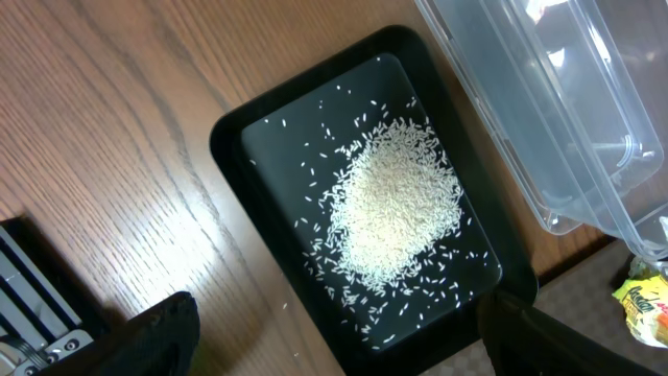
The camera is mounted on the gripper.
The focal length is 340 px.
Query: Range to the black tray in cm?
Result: about 29.7 centimetres
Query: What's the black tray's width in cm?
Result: about 19.7 centimetres
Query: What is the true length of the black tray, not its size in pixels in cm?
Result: about 29.0 centimetres
